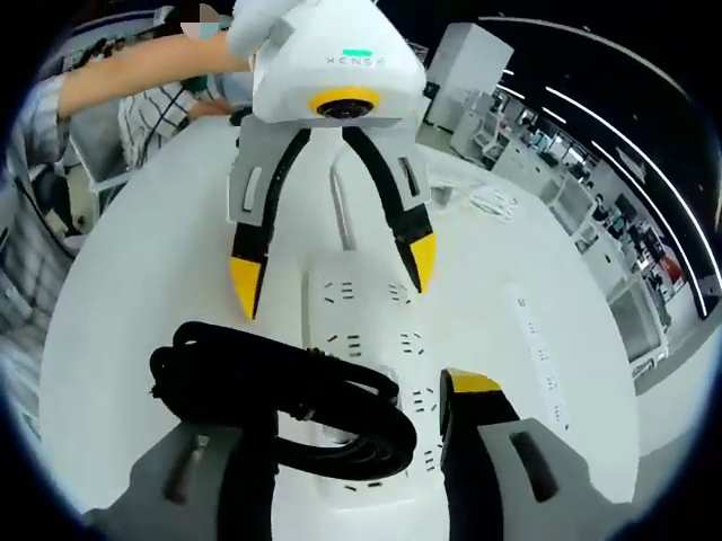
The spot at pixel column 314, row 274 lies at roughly 20 centimeters from the camera.
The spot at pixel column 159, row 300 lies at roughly 15 centimeters from the camera.
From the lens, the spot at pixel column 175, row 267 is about 18 centimeters away.
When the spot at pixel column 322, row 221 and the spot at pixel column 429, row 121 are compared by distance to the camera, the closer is the spot at pixel column 322, row 221.
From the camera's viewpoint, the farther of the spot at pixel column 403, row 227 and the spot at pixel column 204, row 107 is the spot at pixel column 204, row 107.
